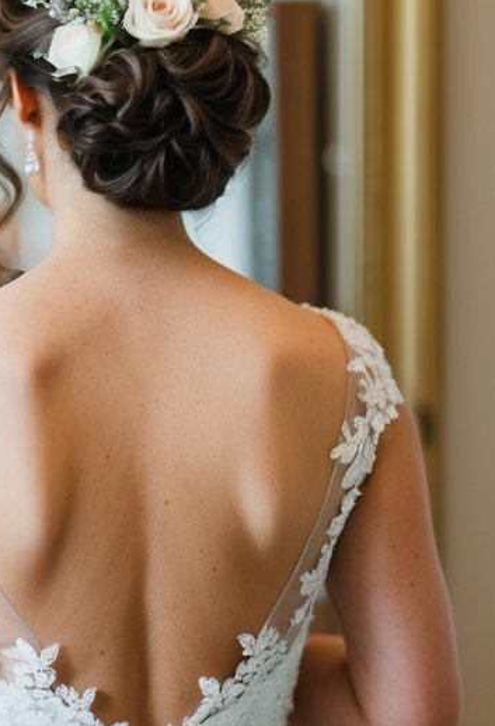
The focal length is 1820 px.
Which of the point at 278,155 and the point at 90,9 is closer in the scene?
the point at 90,9

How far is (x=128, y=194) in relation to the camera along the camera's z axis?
150 centimetres

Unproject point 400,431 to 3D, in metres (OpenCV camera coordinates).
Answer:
(0.14, 0.06, 1.67)

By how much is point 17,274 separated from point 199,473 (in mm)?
351

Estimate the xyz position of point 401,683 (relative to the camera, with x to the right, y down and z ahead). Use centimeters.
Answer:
(15, 30, 175)

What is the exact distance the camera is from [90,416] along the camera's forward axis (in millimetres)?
1499

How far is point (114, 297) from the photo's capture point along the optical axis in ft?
5.01

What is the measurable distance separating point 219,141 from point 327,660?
0.60 meters

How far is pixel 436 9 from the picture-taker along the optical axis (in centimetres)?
273

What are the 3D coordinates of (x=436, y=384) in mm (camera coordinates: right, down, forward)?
(285, 31, 2768)

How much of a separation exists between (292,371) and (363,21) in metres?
1.24

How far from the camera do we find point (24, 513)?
149 cm

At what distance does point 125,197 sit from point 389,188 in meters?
1.29

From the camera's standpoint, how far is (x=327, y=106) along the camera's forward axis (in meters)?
2.71

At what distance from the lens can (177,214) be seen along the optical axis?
1.56 m

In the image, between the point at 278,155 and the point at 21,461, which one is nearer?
the point at 21,461

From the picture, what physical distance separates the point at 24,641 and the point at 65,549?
3.9 inches

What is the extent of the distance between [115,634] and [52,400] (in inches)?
8.5

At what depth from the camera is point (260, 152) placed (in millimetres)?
2634

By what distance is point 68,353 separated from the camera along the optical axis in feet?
4.91

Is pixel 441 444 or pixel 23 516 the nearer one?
pixel 23 516
